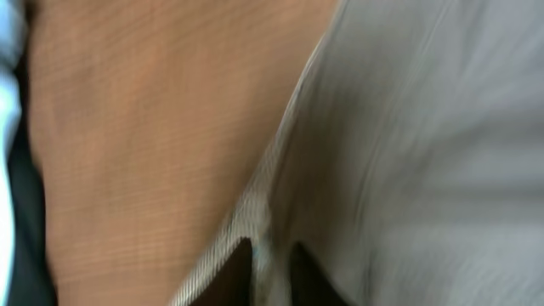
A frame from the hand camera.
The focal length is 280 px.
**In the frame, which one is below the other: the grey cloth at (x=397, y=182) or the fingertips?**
the fingertips

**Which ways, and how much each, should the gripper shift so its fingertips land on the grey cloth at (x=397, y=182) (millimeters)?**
right: 54 millimetres, then up: 10 millimetres, then forward: 29 millimetres

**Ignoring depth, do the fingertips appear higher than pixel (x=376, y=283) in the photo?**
yes

